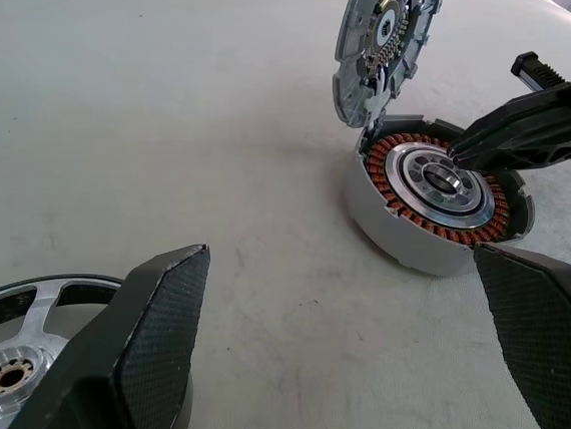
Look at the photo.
the depth at the spoked rotor located at x=438, y=182? Use cm. Just the number.
19.9

Guess how far the point at x=172, y=399 is from the lens. Use cm. Just the number.
7.5

In this image, which is closer: the point at x=228, y=210 or the black wheel located at x=17, y=370?
black wheel located at x=17, y=370

In terms of distance from the camera, does the point at x=341, y=375 exceed the point at x=414, y=43?
No

What's the distance from my viewpoint to the point at x=259, y=406? Use cm. Just the number.
14.0

Could you work out the distance between the point at x=414, y=43 and the point at x=228, y=210? Use cm. Just the number.
13.1

